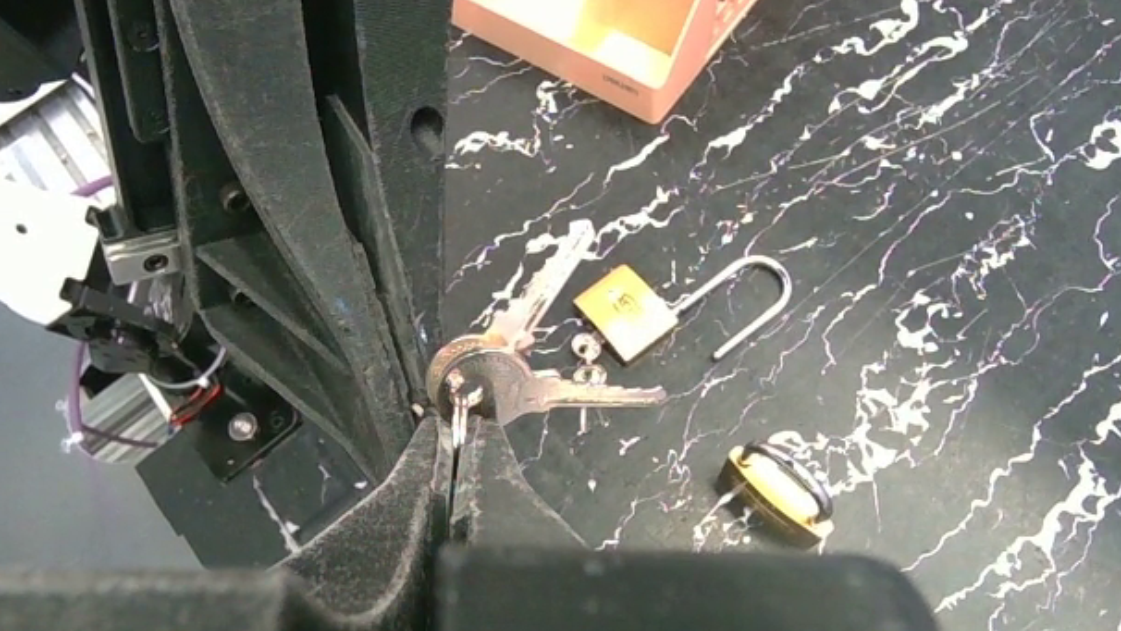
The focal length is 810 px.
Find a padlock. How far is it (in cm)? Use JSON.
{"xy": [776, 482], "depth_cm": 45.0}
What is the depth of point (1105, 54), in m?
0.575
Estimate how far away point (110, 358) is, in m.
0.482
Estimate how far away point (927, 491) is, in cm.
47.8
